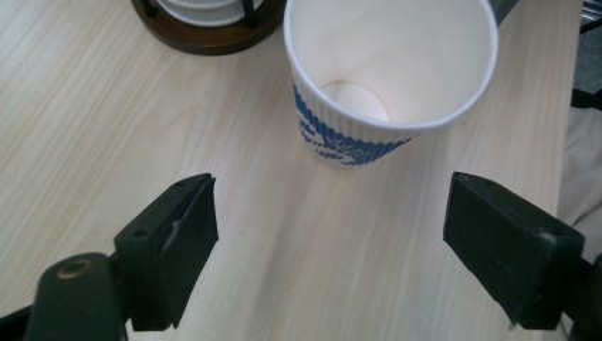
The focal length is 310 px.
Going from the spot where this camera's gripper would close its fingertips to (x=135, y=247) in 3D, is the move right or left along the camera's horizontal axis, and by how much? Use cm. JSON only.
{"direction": "left", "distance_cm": 4.3}

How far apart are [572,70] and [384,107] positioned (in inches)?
6.10

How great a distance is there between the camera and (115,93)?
0.634 feet

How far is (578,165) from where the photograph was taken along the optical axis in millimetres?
281

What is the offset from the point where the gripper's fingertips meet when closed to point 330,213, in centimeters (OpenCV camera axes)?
(0.7, 1.8, 6.9)

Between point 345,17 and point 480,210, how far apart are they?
11.1 centimetres

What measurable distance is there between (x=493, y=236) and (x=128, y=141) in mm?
191

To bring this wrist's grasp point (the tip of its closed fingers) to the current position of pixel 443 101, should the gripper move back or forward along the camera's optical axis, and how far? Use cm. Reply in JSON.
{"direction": "forward", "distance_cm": 2.3}

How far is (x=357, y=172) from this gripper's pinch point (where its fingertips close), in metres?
0.081

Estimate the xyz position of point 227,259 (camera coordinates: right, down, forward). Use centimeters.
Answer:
(-4.1, 5.0, 17.3)

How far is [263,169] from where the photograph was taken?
0.187m

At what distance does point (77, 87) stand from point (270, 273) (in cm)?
16.7

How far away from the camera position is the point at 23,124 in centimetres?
18.5

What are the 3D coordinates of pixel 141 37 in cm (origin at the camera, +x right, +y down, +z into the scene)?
(-10.7, -8.9, 20.4)

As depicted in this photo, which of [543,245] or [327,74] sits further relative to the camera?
[327,74]

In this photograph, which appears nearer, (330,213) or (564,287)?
(564,287)

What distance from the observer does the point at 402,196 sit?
18.8 cm

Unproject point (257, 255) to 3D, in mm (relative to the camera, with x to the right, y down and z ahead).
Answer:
(-25, 48, 174)

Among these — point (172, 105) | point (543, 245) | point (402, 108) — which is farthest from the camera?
point (172, 105)

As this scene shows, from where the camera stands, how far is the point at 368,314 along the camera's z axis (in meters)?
0.170

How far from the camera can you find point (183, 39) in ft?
0.636

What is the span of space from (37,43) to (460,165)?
0.284 m

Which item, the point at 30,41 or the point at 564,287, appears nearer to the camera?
the point at 564,287

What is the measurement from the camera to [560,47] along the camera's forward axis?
0.740 ft

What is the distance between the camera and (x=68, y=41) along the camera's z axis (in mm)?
200

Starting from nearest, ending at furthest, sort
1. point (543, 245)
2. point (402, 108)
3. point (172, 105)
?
1. point (543, 245)
2. point (402, 108)
3. point (172, 105)
